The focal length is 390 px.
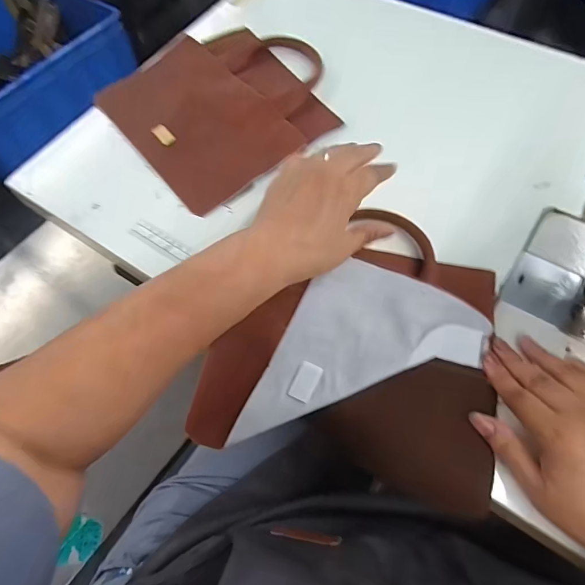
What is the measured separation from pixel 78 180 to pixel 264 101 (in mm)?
234

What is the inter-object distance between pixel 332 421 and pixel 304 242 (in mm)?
195

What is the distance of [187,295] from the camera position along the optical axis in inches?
10.35

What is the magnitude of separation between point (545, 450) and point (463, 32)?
516 millimetres

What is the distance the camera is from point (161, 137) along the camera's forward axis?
0.463 meters

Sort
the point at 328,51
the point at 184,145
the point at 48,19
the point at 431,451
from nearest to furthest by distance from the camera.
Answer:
1. the point at 431,451
2. the point at 184,145
3. the point at 328,51
4. the point at 48,19

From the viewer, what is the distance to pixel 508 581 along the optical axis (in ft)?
1.294

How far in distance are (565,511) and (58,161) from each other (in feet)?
1.917

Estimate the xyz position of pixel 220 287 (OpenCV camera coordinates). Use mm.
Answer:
(-50, -2, 270)

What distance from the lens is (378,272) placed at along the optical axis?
354 mm

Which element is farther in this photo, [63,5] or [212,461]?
[63,5]

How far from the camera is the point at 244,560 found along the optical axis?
24.3cm

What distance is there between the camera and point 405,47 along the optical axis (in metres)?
0.532

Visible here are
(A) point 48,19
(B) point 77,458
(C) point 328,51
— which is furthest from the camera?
(A) point 48,19

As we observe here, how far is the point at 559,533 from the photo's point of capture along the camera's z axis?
26.2 centimetres

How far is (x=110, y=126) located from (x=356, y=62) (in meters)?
0.314

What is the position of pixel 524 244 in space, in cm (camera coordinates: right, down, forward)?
(22.3, -4.5, 39.1)

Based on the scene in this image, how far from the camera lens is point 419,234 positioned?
0.383 metres

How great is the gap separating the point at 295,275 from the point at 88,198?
288 mm

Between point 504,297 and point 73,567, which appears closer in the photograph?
point 504,297

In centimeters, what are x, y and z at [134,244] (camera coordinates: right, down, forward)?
(-16.4, -4.8, 40.8)

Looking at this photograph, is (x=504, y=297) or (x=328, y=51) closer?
(x=504, y=297)

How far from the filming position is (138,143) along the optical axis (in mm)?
466
